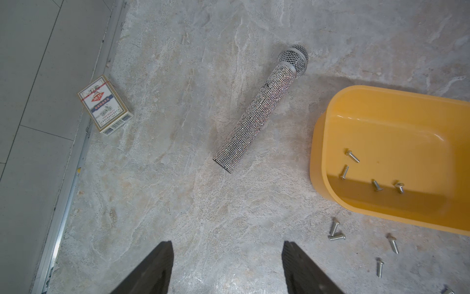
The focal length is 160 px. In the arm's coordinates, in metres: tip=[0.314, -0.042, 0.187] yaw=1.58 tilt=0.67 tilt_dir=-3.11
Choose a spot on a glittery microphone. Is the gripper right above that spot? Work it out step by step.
Glittery microphone: at (257, 114)
Going straight down, the gripper lands at: (230, 209)
Error right in the picture ~ 0.041 m
Error up in the picture ~ 0.136 m
Picture right, in the arm's axes = (cos(yaw), sin(yaw)) = (cos(1.58), sin(1.58)) = (-0.009, 1.000)
Picture up, in the arm's axes = (-sin(yaw), cos(yaw)) = (-1.000, -0.009)
Move = error right * picture right + error up * picture up = 0.041 * (-0.009, 1.000) + 0.136 * (-1.000, -0.009) = (-0.136, 0.040) m
New position = tip + move = (0.314, -0.042) + (-0.136, 0.040) = (0.178, -0.002) m
Length of the move = sqrt((-0.136)**2 + 0.040**2) = 0.142 m
Lined up (within 0.02 m)? 0.142 >= 0.02, so no
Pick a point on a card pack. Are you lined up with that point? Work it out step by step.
Card pack: at (104, 105)
Going straight down, the gripper lands at: (230, 209)
Error right in the picture ~ -0.219 m
Error up in the picture ~ 0.164 m
Picture right, in the arm's axes = (cos(yaw), sin(yaw)) = (cos(1.58), sin(1.58)) = (-0.009, 1.000)
Picture up, in the arm's axes = (-sin(yaw), cos(yaw)) = (-1.000, -0.009)
Move = error right * picture right + error up * picture up = -0.219 * (-0.009, 1.000) + 0.164 * (-1.000, -0.009) = (-0.162, -0.220) m
New position = tip + move = (0.314, -0.042) + (-0.162, -0.220) = (0.152, -0.262) m
Length of the move = sqrt((-0.162)**2 + (-0.220)**2) = 0.273 m
Lined up (within 0.02 m)? 0.273 >= 0.02, so no
